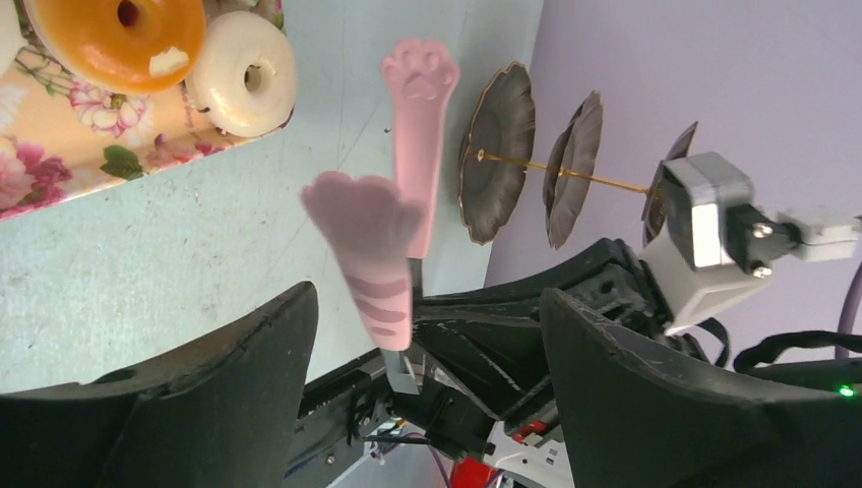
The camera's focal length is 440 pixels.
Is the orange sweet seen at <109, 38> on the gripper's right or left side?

left

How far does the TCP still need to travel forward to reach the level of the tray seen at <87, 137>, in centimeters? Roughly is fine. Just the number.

10

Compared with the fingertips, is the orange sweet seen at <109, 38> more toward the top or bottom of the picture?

top

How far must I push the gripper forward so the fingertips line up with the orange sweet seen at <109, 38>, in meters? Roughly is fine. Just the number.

0.11

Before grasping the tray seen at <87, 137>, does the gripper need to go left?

yep

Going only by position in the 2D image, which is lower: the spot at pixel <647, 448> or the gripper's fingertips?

the spot at pixel <647, 448>

